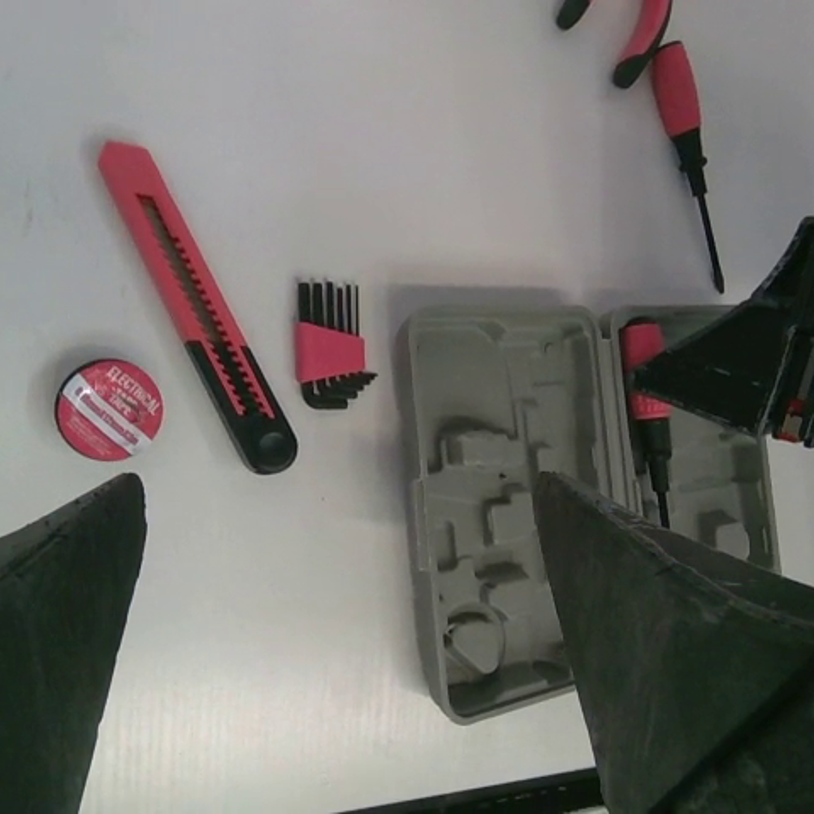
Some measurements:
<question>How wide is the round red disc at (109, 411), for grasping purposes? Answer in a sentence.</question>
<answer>To fit around the round red disc at (109, 411), the fingers should spread 4.2 cm.</answer>
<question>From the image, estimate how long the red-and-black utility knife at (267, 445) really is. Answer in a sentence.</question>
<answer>The estimated length of the red-and-black utility knife at (267, 445) is 15.9 cm.</answer>
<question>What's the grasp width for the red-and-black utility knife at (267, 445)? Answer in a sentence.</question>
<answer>From the image, the width of the red-and-black utility knife at (267, 445) is estimated at 2.5 cm.</answer>
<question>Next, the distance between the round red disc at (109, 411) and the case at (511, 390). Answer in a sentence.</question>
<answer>The direct distance between the round red disc at (109, 411) and the case at (511, 390) works out to 20.7 cm.</answer>
